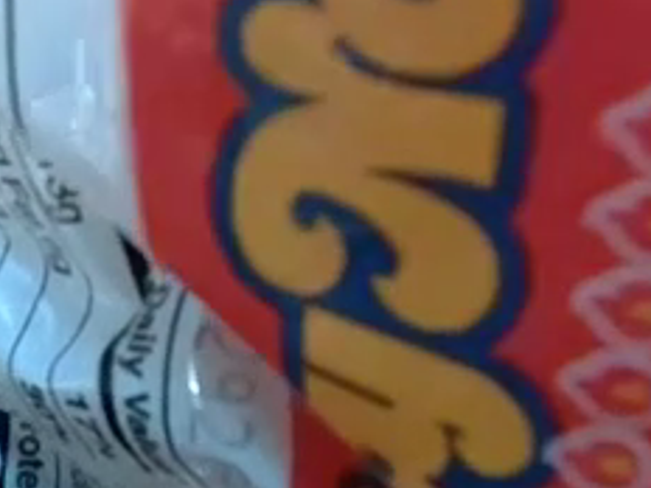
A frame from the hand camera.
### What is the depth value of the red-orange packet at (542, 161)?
4.6cm

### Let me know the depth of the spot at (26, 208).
5.9cm

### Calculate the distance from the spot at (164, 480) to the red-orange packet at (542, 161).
3.4cm

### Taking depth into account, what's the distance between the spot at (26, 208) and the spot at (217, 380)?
1.7cm

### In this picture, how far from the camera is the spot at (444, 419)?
5.1cm

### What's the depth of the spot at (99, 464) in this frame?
6.3cm

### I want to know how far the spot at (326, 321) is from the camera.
5.1cm

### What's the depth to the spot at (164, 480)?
6.2cm

